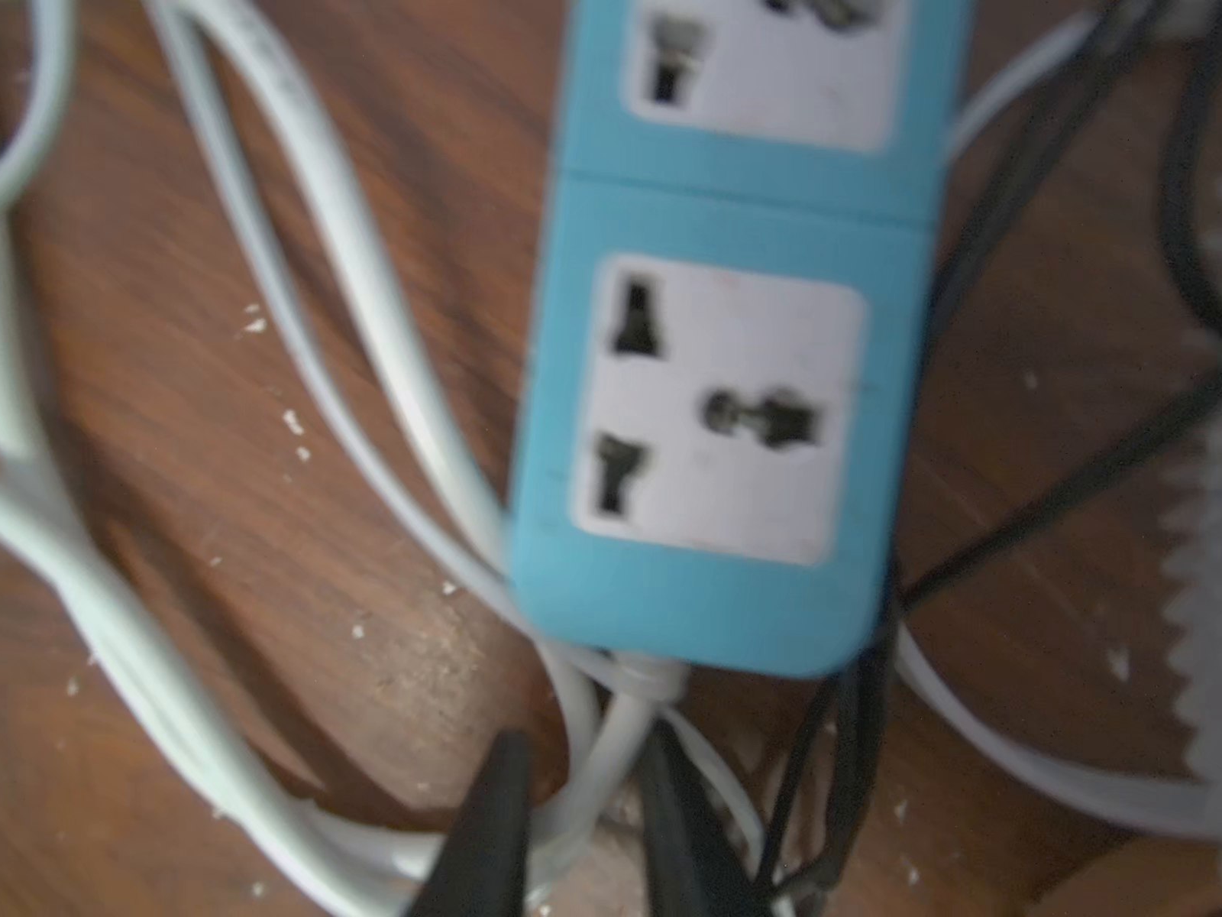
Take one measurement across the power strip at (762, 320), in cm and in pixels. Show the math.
Actual size ≈ 5.1 cm
Endpoints: (537, 287), (920, 344)
Size in the image = √((920 - 537)² + (344 - 287)²) = 387 px
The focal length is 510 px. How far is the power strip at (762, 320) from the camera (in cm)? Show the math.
Depth = focal length · actual size / size in the image = 510 · 5.1 / 387 = 6.7 cm
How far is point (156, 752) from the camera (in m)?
0.108
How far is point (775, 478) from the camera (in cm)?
6.8
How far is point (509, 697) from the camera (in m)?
0.102
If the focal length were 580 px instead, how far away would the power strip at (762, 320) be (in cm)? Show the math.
Depth = focal length · actual size / size in the image = 580 · 5.1 / 387 = 7.6 cm
